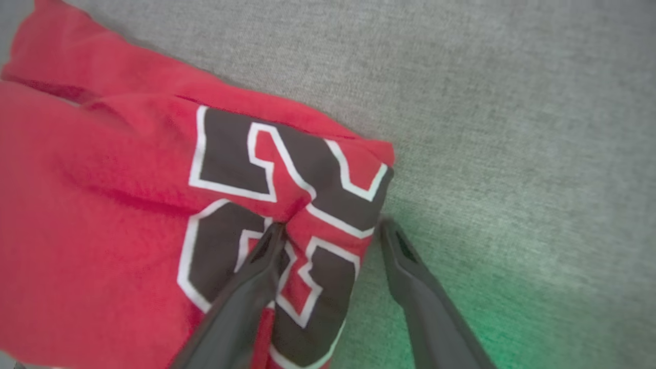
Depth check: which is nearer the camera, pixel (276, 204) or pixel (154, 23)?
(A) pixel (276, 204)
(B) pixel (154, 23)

A

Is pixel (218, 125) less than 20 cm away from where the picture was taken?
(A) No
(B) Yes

B

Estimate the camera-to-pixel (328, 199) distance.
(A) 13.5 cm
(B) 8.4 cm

B

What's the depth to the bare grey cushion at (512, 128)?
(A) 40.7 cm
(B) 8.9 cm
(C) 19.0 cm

B

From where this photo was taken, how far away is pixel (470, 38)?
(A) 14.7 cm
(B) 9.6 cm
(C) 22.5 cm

B

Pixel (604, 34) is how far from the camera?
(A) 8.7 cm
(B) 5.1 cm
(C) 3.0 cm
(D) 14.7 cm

A

